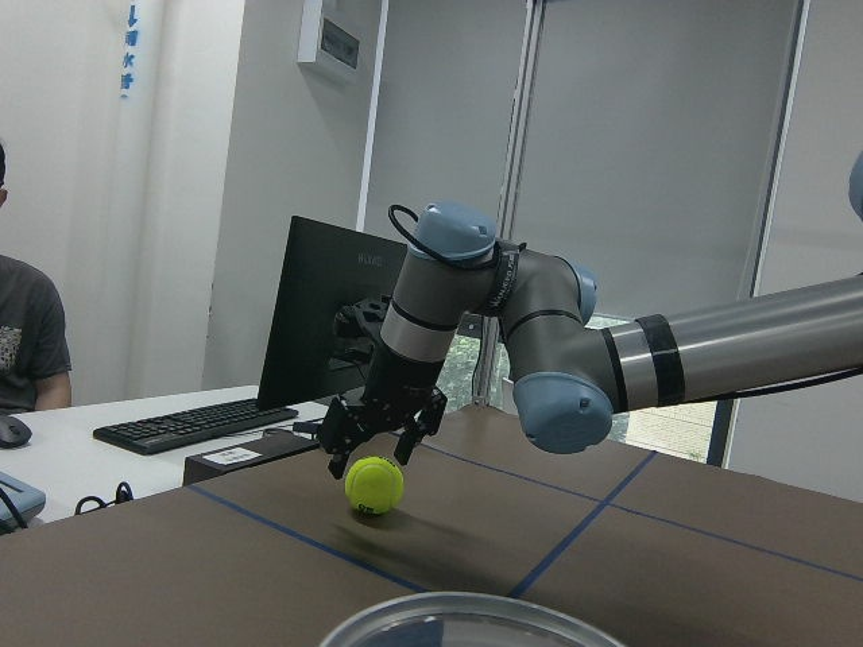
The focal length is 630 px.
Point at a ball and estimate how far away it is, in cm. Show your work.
Location: (372, 481)
Endpoints: (374, 456), (374, 514)
Size in pixels = 514 − 456 = 58 px
True size ≈ 6.5 cm
Distance = focal length × true size ÷ size in pixels = 630 × 6.5 ÷ 58 = 70.6 cm
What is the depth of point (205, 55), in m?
2.19
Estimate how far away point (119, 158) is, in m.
2.27
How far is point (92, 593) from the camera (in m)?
0.50
